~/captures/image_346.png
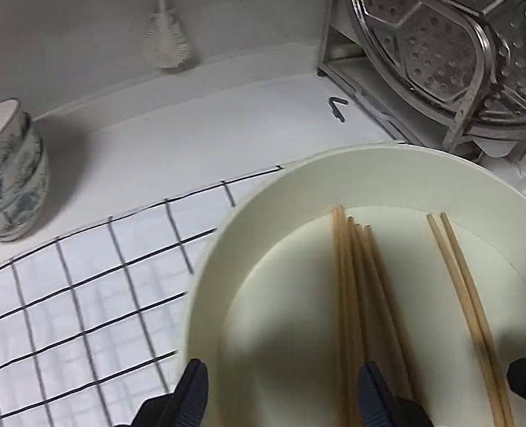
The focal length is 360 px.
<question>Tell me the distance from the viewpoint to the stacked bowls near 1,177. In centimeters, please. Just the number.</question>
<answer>22.2</answer>
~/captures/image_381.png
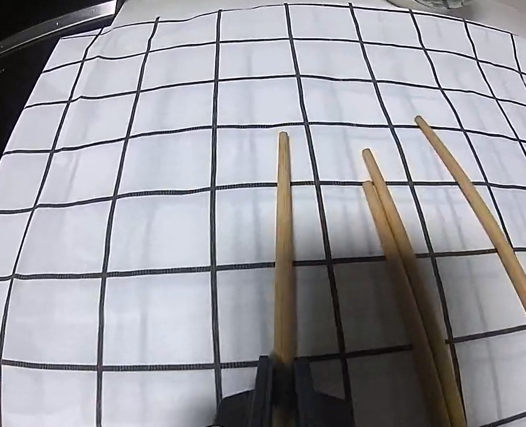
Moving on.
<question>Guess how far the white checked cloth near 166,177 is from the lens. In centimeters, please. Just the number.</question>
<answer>16.8</answer>
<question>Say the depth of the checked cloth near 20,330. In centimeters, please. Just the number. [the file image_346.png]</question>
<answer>22.8</answer>
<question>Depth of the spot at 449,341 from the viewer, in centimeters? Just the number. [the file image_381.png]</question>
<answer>12.6</answer>
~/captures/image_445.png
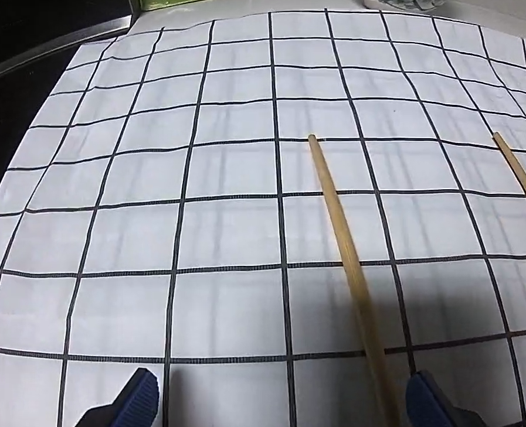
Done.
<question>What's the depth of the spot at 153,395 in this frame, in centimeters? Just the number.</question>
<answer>10.3</answer>
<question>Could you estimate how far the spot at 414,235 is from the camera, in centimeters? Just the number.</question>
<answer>15.6</answer>
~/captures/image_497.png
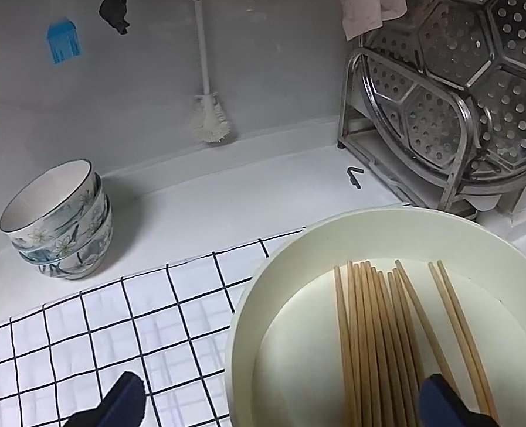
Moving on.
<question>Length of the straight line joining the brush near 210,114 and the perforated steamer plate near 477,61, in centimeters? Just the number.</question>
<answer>30.7</answer>
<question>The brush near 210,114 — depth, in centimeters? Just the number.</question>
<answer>43.1</answer>
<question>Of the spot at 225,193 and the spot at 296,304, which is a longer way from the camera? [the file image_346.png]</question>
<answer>spot at 225,193</answer>
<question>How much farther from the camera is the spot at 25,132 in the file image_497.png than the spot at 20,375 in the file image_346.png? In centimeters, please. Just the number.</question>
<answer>15.1</answer>
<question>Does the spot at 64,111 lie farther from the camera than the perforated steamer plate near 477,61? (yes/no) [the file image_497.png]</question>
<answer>yes</answer>
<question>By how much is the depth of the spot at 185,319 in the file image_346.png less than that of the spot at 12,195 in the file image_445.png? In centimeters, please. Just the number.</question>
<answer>2.4</answer>
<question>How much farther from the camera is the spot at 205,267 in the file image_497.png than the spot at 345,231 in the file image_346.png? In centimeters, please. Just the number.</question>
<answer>7.8</answer>
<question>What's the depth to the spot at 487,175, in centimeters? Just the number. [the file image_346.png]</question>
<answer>23.6</answer>
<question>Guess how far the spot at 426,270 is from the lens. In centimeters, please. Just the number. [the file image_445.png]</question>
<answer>14.5</answer>
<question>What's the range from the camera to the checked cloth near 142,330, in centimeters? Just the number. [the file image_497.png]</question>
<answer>31.2</answer>
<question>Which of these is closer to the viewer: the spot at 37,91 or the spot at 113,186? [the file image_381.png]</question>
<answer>spot at 113,186</answer>
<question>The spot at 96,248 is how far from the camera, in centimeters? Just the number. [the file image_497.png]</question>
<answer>34.3</answer>
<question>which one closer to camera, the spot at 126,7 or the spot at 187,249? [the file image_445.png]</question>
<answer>spot at 187,249</answer>
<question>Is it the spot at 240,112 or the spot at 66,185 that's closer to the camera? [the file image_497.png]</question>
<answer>spot at 66,185</answer>
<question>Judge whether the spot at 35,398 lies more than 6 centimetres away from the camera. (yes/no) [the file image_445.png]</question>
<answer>yes</answer>
